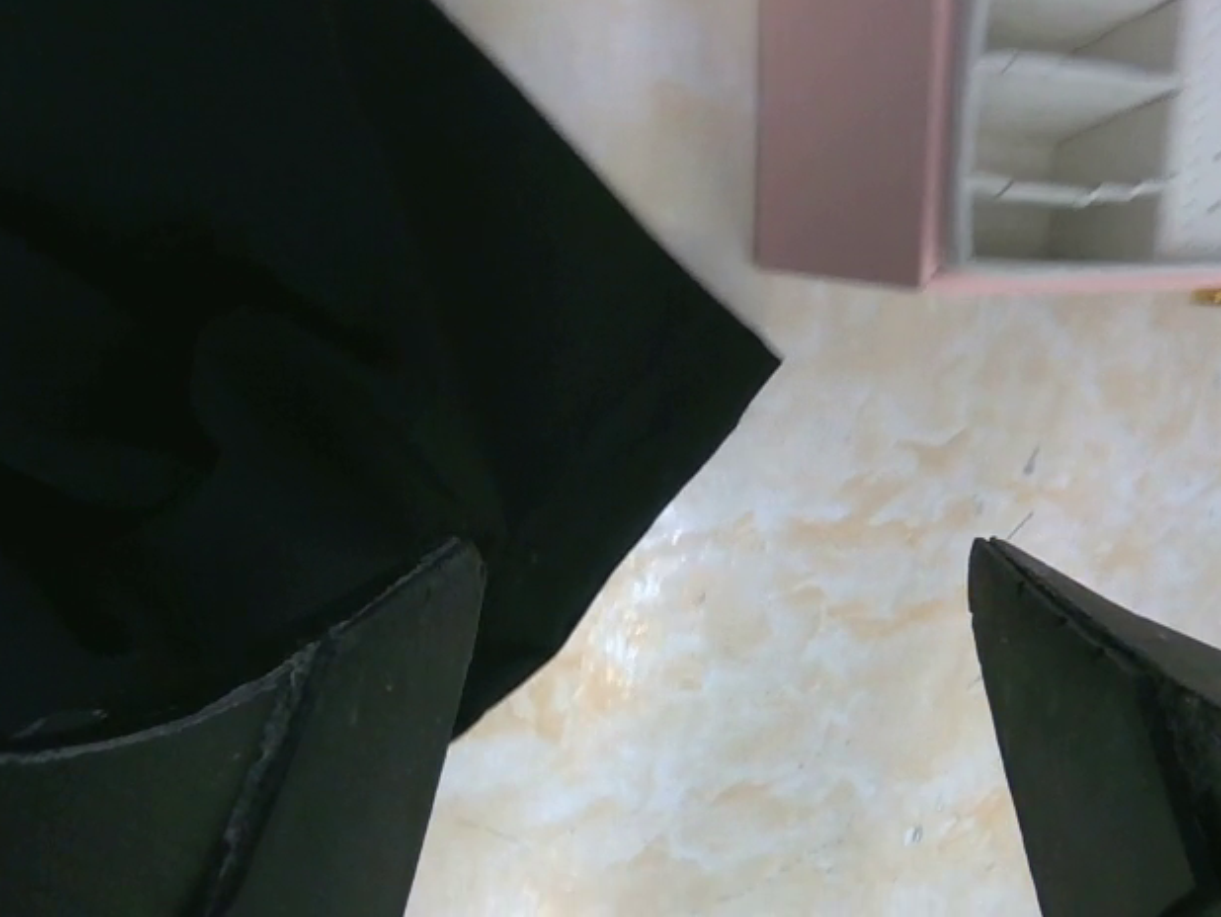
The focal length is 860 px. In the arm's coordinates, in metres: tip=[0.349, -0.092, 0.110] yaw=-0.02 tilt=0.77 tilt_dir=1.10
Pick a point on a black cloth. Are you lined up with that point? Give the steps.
Black cloth: at (289, 333)
Going straight down, the gripper lands at: (598, 462)
Gap right in the picture ≈ -0.068 m
Gap up in the picture ≈ 0.038 m
Picture right, in the arm's axes = (cos(yaw), sin(yaw)) = (cos(-0.02), sin(-0.02)) = (1.000, -0.020)
Picture up, in the arm's axes = (-sin(yaw), cos(yaw)) = (0.020, 1.000)
Move = gap right · picture right + gap up · picture up = -0.068 · (1.000, -0.020) + 0.038 · (0.020, 1.000) = (-0.067, 0.039) m
Goal = tip + move = (0.349, -0.092) + (-0.067, 0.039) = (0.282, -0.053) m
Length of the move = √((-0.067)² + 0.039²) = 0.078 m
Lined up (within 0.02 m)? 0.078 ≥ 0.02, so no
